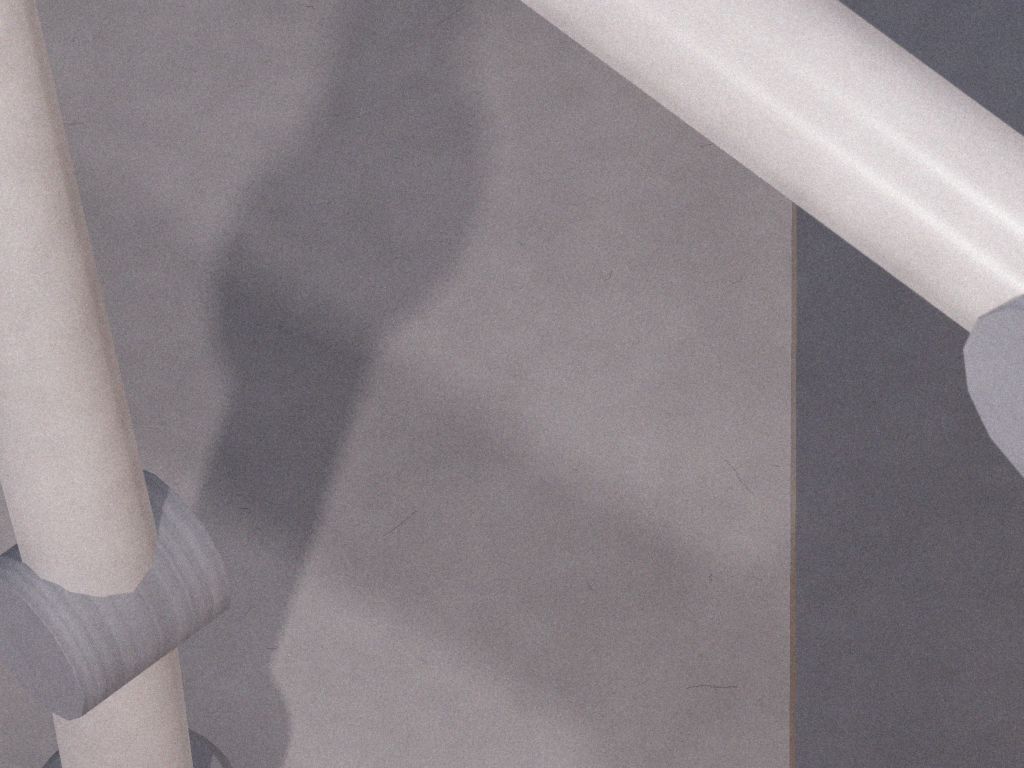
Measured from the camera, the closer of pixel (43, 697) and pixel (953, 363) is pixel (43, 697).
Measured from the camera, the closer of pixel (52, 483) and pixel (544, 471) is pixel (52, 483).
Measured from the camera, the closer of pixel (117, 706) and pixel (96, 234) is pixel (117, 706).
